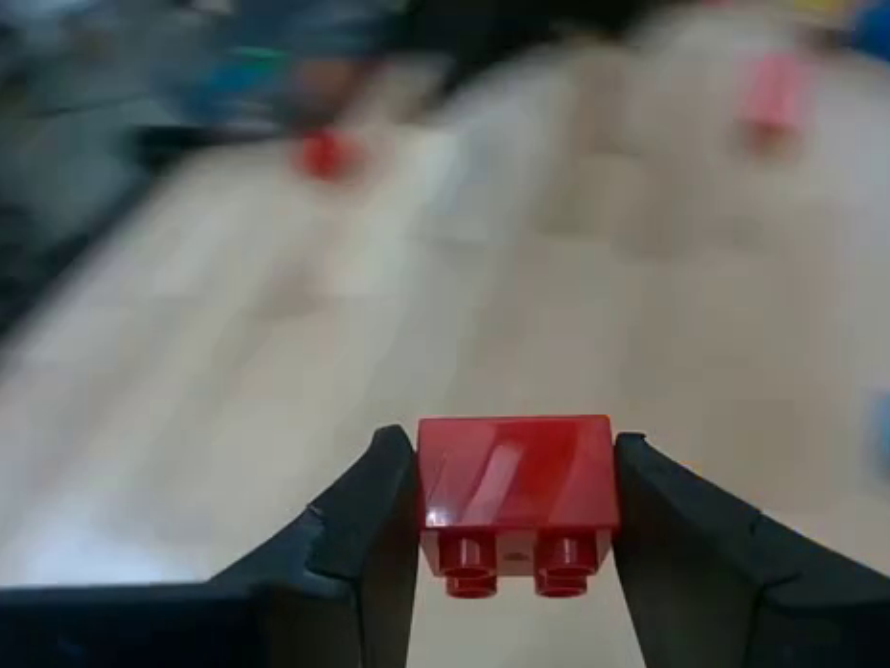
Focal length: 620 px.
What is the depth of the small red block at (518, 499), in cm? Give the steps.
Actual span ≈ 2.5 cm
Edges: (517, 416), (520, 574)
Span in the image = √((520 - 517)² + (574 - 416)²) = 158 px
Depth = focal length · actual span / span in the image = 620 · 2.5 / 158 = 9.8 cm
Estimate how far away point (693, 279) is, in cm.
28.7
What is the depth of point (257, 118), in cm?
54.7
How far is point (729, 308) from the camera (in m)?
0.27
